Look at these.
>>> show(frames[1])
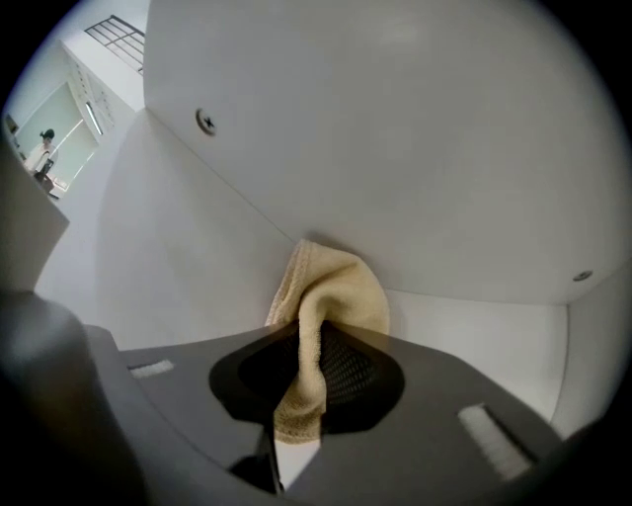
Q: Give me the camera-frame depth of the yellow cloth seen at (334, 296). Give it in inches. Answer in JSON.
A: {"value_in": 3.9}
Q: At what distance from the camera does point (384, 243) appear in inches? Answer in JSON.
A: {"value_in": 3.2}
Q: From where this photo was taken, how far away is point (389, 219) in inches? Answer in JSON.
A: {"value_in": 2.5}
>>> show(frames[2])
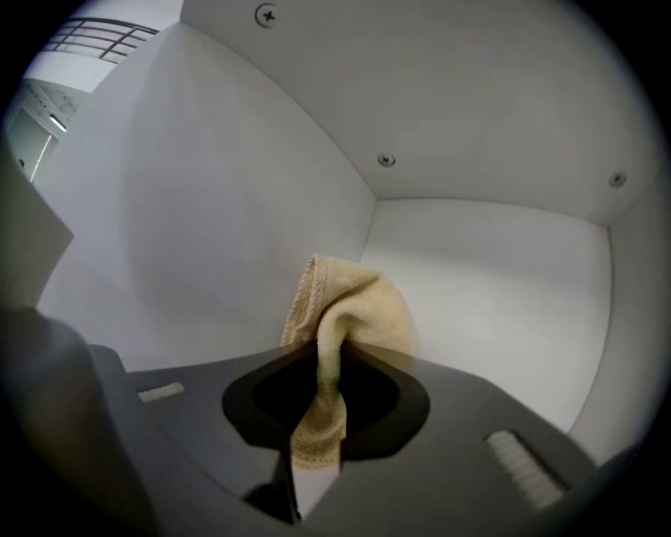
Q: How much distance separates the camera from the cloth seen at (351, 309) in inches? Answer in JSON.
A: {"value_in": 3.9}
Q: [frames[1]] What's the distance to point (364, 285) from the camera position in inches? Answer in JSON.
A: {"value_in": 4.0}
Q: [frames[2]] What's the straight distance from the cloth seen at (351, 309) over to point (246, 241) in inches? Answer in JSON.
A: {"value_in": 3.1}
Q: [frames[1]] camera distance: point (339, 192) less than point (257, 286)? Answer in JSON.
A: {"value": true}
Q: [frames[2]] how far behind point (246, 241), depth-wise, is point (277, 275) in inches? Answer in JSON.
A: {"value_in": 0.8}
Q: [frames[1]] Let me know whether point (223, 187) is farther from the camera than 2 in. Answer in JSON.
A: {"value": true}
